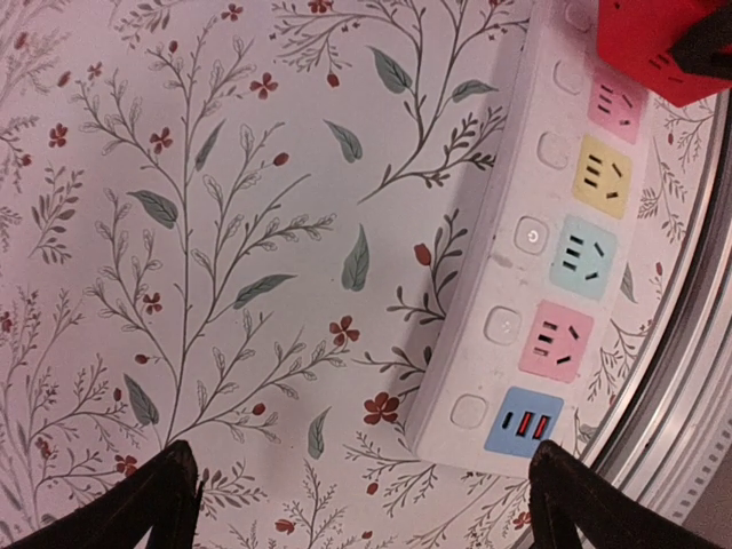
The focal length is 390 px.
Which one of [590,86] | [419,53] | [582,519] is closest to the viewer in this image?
[582,519]

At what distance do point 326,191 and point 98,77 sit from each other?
0.530 feet

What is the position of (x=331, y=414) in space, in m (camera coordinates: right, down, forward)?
(-0.016, 0.076, 0.193)

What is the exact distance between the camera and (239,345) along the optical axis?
0.190 metres

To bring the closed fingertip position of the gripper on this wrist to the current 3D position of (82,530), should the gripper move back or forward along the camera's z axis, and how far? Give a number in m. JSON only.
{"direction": "back", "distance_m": 0.044}

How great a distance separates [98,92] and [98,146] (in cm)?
3.6

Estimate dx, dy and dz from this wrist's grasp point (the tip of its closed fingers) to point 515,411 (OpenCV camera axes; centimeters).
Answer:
(7.1, 1.4, 7.2)

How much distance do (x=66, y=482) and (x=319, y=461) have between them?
0.620ft

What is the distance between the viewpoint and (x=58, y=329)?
0.185 m

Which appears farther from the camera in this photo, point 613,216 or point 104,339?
point 104,339

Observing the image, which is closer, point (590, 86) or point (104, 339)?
point (590, 86)

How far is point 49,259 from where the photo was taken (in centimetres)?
18.3

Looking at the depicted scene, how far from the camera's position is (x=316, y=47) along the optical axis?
18.3 cm

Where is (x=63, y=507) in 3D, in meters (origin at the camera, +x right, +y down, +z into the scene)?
(-0.221, 0.176, 0.191)

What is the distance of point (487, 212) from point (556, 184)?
35mm

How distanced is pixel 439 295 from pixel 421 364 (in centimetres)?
3.6

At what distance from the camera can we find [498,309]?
16.0 centimetres

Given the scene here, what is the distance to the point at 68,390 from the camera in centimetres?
18.7

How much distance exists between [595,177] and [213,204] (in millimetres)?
189

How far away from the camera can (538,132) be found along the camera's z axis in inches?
6.27

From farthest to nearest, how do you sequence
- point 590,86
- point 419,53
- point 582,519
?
point 419,53
point 590,86
point 582,519

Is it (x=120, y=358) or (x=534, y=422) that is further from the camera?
(x=120, y=358)

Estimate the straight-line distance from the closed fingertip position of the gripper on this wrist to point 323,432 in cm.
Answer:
10.9

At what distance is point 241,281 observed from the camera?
188mm

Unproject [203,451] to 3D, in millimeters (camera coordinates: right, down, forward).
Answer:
(-90, 103, 192)

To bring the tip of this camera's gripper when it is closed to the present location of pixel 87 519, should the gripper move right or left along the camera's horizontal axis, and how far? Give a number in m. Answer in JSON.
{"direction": "left", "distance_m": 0.054}

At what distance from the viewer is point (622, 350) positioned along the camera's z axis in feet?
0.649
